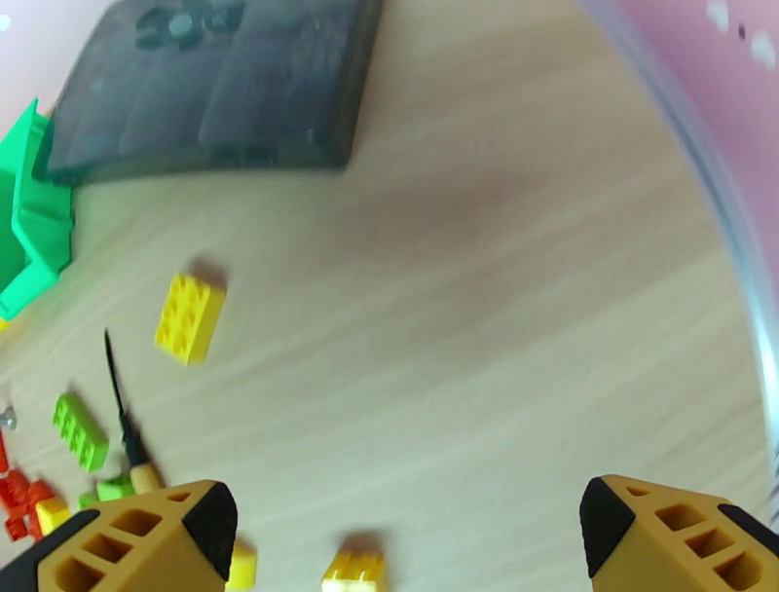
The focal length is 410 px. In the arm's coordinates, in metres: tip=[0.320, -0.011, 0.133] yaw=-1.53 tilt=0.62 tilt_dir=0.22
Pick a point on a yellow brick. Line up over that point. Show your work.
Yellow brick: pixel (193, 307)
Where the gripper would land: (439, 427)
Error right in the picture ≈ -0.141 m
Error up in the picture ≈ 0.066 m
Picture right, in the arm's axes = (cos(yaw), sin(yaw)) = (cos(-1.53), sin(-1.53)) = (0.041, -0.999)
Picture up, in the arm's axes = (-sin(yaw), cos(yaw)) = (0.999, 0.041)
Move = error right × picture right + error up × picture up = -0.141 × (0.041, -0.999) + 0.066 × (0.999, 0.041) = (0.060, 0.144) m
New position = tip + move = (0.320, -0.011) + (0.060, 0.144) = (0.380, 0.133) m
Distance to move = √(0.060² + 0.144²) = 0.156 m
Lined up to begin with (within 0.02 m)? 0.156 ≥ 0.02, so no
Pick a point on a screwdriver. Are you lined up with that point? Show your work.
Screwdriver: pixel (144, 477)
Where the gripper would land: (439, 427)
Error right in the picture ≈ -0.200 m
Error up in the picture ≈ -0.051 m
Picture right, in the arm's axes = (cos(yaw), sin(yaw)) = (cos(-1.53), sin(-1.53)) = (0.041, -0.999)
Picture up, in the arm's axes = (-sin(yaw), cos(yaw)) = (0.999, 0.041)
Move = error right × picture right + error up × picture up = -0.200 × (0.041, -0.999) + (-0.051) × (0.999, 0.041) = (-0.059, 0.198) m
New position = tip + move = (0.320, -0.011) + (-0.059, 0.198) = (0.261, 0.187) m
Distance to move = √((-0.059)² + 0.198²) = 0.207 m
Lined up (within 0.02 m)? 0.207 ≥ 0.02, so no
